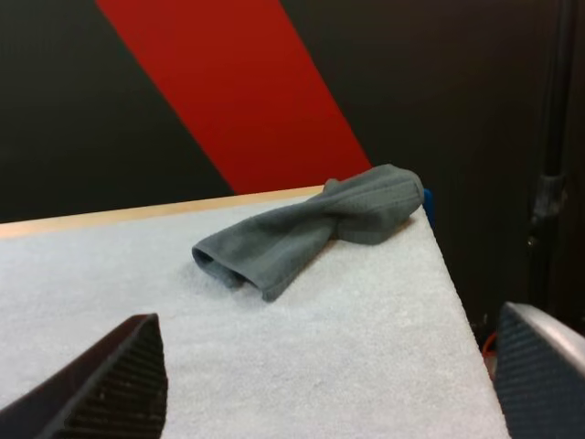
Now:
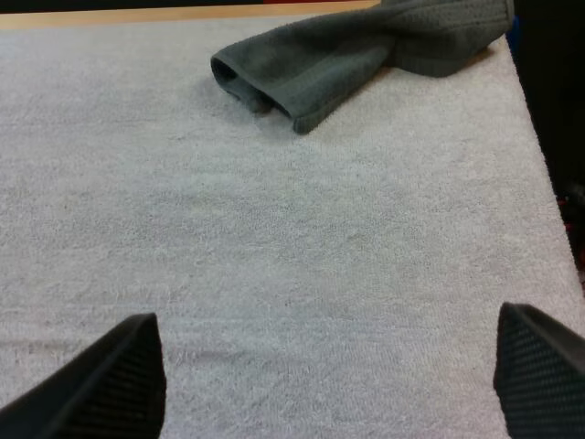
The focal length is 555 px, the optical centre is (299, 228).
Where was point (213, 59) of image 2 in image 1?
[194, 249]
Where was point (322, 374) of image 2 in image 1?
out of view
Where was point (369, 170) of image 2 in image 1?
[326, 327]
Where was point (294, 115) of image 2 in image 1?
[262, 288]
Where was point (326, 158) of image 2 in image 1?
[291, 320]
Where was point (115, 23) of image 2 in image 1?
[108, 223]
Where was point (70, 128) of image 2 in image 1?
[77, 317]
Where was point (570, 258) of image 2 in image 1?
[489, 383]
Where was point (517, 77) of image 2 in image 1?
[434, 238]
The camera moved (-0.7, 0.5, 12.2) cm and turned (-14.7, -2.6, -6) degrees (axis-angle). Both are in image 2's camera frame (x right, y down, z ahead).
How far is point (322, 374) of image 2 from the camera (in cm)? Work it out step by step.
In image 1: out of view, so can't triangulate
Estimated depth ≈ 35.3 cm
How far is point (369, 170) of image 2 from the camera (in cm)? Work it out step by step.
In image 1: (326, 327)
Lens distortion: small
With the camera's turn undone = (326, 327) rotated by (14.7, 2.6, 6) degrees = (348, 187)
Parallax in x = 348 - 369 = -21 px
Pixels from centre = 348 - 299 = 49 px
Depth = (focal length · move right - pixels from centre · move ahead) / parallax = (555 · (-0.7) - 49 · 12.2) / (-21) = (-388.5 - 597.8) / (-21) = -986.3 / (-21) = 47.0 cm
